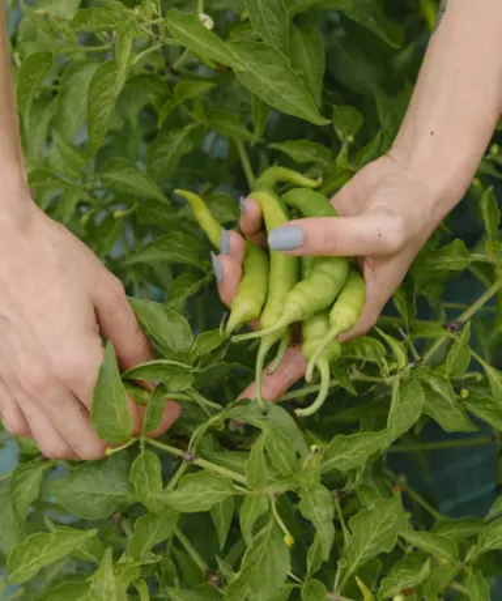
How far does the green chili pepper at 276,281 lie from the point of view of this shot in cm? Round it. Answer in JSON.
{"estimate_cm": 54}
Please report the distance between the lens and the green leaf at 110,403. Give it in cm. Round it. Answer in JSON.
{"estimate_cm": 49}
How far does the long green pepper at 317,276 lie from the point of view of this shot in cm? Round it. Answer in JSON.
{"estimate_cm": 53}
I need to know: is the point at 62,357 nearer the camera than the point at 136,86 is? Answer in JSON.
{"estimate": true}
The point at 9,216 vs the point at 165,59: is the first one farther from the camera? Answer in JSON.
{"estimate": false}
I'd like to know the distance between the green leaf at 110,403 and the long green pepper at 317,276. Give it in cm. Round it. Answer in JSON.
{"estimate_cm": 12}
